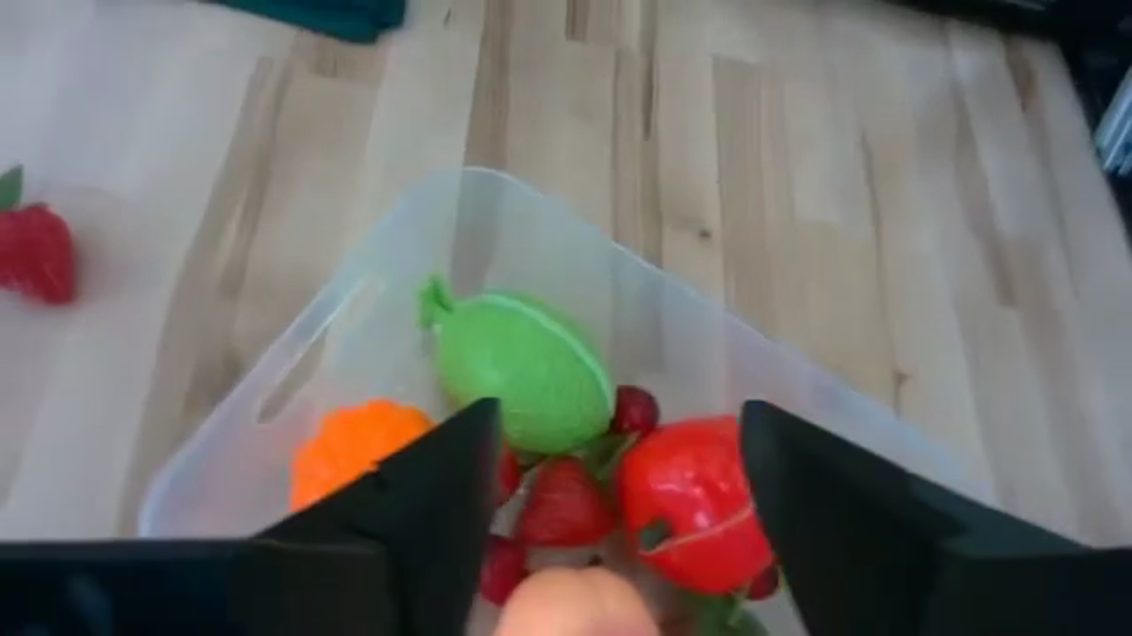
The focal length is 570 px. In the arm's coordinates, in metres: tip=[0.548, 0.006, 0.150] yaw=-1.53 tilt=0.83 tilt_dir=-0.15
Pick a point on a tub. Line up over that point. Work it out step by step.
Tub: pixel (443, 230)
Going straight down, the gripper lands at: (544, 502)
Offset right in the picture ~ -0.045 m
Offset up in the picture ~ 0.120 m
Picture right, in the arm's axes = (cos(yaw), sin(yaw)) = (cos(-1.53), sin(-1.53)) = (0.041, -0.999)
Picture up, in the arm's axes = (-sin(yaw), cos(yaw)) = (0.999, 0.041)
Move = offset right * picture right + offset up * picture up = -0.045 * (0.041, -0.999) + 0.120 * (0.999, 0.041) = (0.118, 0.050) m
New position = tip + move = (0.548, 0.006) + (0.118, 0.050) = (0.666, 0.056) m
Distance to move = sqrt(0.118**2 + 0.050**2) = 0.128 m
Lined up already (within 0.02 m)? 0.128 >= 0.02, so no
